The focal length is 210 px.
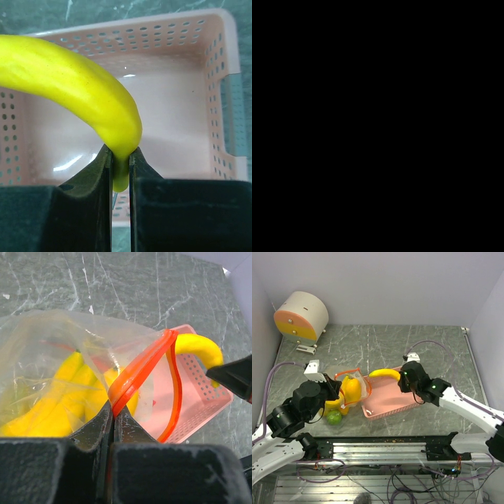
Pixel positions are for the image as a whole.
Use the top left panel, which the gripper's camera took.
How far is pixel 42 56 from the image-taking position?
10.9cm

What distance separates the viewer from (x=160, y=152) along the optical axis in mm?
284

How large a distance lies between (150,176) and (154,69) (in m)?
0.220

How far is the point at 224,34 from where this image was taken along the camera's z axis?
0.193 meters

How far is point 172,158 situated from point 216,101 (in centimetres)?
9.5

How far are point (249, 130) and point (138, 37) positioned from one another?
18.8cm

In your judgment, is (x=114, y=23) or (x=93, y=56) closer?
(x=114, y=23)

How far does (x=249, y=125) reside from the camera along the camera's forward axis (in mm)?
268

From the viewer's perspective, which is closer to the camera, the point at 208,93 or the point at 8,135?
the point at 208,93

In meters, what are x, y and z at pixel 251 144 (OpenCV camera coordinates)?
(0.167, 0.024, 0.268)

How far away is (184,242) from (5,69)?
0.391ft

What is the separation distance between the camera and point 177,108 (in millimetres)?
279

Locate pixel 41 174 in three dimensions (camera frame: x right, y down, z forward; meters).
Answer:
(-0.127, 0.072, 0.312)

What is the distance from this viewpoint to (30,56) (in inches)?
4.29

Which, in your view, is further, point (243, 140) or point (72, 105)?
point (243, 140)

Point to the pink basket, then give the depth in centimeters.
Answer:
(212, 32), 21.4 centimeters

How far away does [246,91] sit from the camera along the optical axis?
0.876 feet

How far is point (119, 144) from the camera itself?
4.76 inches
